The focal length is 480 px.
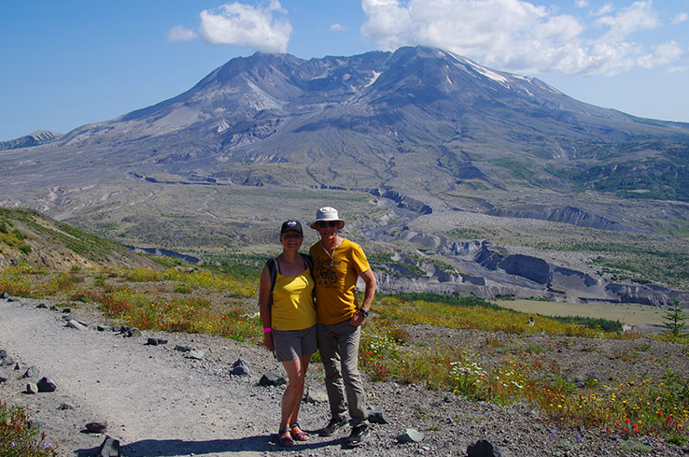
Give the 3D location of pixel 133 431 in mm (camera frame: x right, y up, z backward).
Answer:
(-1989, -1907, -4489)

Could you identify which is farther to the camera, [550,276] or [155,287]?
[550,276]

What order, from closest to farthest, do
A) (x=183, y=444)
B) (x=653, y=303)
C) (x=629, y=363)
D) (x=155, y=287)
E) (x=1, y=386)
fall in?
(x=183, y=444) → (x=1, y=386) → (x=629, y=363) → (x=155, y=287) → (x=653, y=303)

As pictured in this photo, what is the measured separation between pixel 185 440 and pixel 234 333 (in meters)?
4.28

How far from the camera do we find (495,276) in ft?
208

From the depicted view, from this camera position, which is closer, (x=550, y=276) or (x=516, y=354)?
(x=516, y=354)

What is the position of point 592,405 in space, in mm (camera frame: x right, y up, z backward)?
(2718, -1938, -5295)

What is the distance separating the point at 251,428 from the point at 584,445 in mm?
3162

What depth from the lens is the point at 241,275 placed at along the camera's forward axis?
98.4 ft

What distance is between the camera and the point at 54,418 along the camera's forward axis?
4.59 m

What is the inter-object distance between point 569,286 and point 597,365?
177 feet

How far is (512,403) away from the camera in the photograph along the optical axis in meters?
5.70

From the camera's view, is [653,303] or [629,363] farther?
[653,303]

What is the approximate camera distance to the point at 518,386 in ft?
19.7

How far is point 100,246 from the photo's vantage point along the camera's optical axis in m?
26.7

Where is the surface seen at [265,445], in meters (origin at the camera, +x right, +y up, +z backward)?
(-0.73, -1.99, -4.40)

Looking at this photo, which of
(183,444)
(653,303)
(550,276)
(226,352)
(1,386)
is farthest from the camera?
(550,276)

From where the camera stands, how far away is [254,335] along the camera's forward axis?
858 cm

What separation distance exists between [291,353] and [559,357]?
7.80 m

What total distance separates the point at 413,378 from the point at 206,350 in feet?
10.5

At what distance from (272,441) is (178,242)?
6958 centimetres

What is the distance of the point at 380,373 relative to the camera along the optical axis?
6.51 m

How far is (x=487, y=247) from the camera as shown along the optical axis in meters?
75.1
